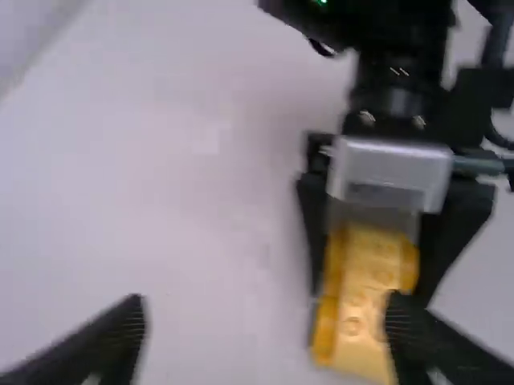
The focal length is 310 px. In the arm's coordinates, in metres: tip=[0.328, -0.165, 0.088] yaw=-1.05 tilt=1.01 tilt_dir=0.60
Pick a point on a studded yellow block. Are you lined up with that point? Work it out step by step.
Studded yellow block: pixel (370, 261)
Spot straight below the gripper: (292, 349)
Error right in the picture ≈ 0.050 m
Error up in the picture ≈ 0.041 m
Picture right, in the arm's axes = (cos(yaw), sin(yaw)) = (cos(-1.05), sin(-1.05)) = (0.498, -0.867)
Picture up, in the arm's axes = (-sin(yaw), cos(yaw)) = (0.867, 0.498)
Move = error right * picture right + error up * picture up = 0.050 * (0.498, -0.867) + 0.041 * (0.867, 0.498) = (0.060, -0.023) m
New position = tip + move = (0.328, -0.165) + (0.060, -0.023) = (0.388, -0.188) m
Length of the move = sqrt(0.060^2 + (-0.023)^2) = 0.064 m
Lined up (within 0.02 m)? 0.064 >= 0.02, so no
